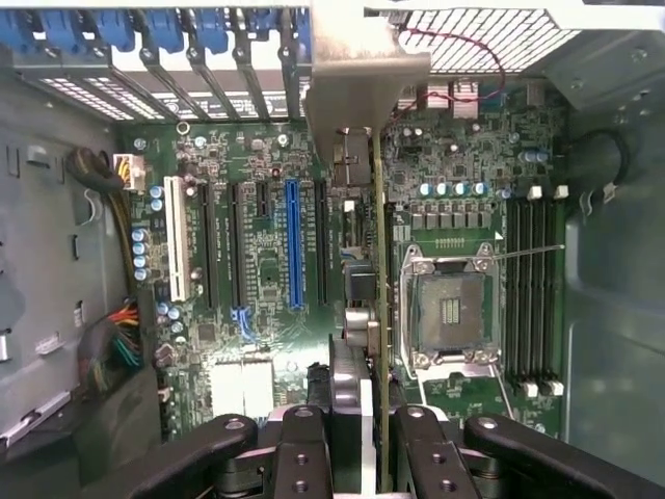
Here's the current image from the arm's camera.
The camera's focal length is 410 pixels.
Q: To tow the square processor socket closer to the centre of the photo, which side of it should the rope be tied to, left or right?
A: left
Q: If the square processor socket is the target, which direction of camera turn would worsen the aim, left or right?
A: left
